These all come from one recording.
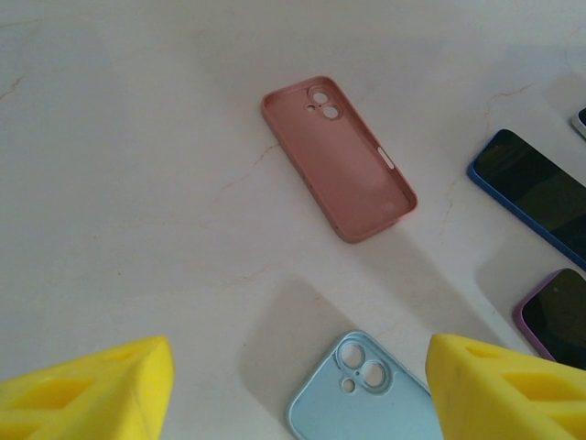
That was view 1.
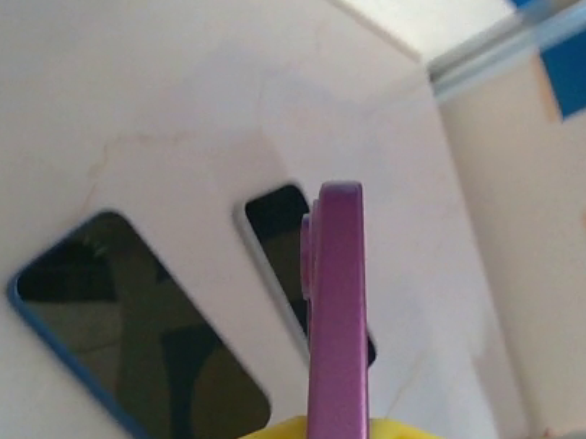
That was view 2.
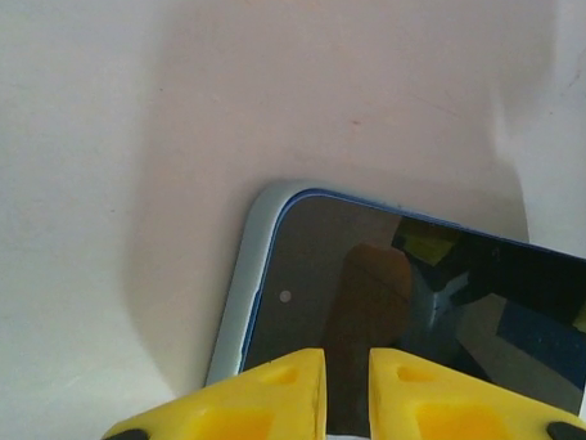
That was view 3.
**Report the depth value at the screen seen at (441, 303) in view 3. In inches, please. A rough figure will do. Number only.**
6

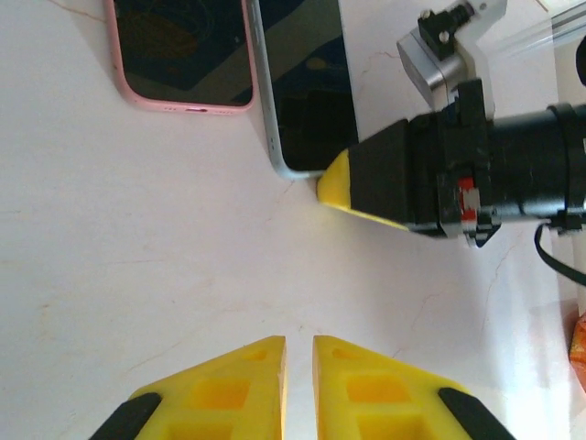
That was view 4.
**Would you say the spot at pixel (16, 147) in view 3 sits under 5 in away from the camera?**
yep

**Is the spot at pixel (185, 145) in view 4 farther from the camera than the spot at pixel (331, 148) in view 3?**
yep

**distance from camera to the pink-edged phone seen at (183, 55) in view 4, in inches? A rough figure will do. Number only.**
7

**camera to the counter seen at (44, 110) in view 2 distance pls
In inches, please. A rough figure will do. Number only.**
12

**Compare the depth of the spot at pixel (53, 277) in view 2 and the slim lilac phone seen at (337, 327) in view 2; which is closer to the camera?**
slim lilac phone seen at (337, 327) in view 2

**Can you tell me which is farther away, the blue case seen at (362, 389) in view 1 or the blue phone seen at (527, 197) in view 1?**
blue phone

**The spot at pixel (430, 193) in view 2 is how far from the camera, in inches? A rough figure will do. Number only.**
24

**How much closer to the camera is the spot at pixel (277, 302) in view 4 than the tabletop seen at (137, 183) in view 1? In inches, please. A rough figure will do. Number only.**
2

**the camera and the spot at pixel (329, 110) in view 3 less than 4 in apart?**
nope

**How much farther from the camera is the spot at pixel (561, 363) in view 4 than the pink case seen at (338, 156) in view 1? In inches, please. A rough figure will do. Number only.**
7

